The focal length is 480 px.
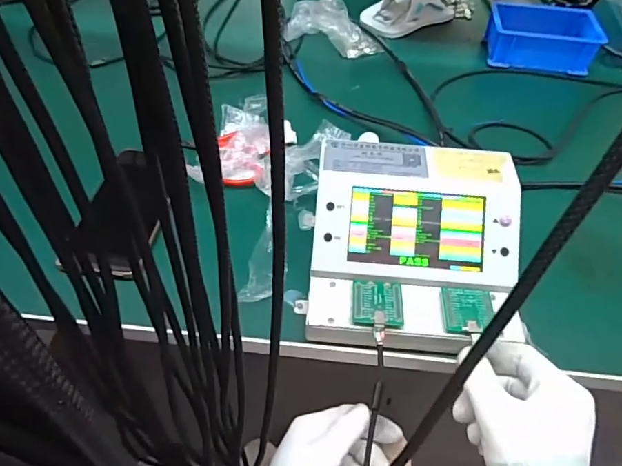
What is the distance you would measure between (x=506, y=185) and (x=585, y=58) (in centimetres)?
38.5

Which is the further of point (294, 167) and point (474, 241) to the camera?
point (294, 167)

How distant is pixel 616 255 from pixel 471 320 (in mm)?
190

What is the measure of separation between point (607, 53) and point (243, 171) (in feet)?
1.879

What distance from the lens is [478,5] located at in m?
0.802

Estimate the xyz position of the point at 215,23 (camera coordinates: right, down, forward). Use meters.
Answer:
(-0.144, -0.317, 0.719)

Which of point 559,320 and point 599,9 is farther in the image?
point 599,9

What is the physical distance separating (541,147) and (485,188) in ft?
0.694

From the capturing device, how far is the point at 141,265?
377mm

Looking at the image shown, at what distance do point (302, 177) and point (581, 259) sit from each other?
282mm

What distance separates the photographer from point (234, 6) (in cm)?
75.8

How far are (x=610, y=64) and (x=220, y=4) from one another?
0.601 meters

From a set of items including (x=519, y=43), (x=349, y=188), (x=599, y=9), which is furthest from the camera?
(x=599, y=9)

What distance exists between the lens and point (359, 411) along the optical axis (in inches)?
15.16

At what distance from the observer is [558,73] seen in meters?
0.674

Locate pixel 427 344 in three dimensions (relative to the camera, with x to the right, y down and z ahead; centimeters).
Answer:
(8.9, 8.5, 36.4)

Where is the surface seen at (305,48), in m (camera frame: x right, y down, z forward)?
(-0.009, -0.273, 0.705)

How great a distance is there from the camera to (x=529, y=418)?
1.022ft

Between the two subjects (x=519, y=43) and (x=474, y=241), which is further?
(x=519, y=43)

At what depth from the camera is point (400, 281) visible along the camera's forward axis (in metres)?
0.393

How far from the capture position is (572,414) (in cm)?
31.1

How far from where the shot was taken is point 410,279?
39.4 centimetres

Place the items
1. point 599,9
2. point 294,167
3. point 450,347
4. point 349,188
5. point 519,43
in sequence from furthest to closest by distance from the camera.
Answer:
point 599,9 → point 519,43 → point 294,167 → point 349,188 → point 450,347
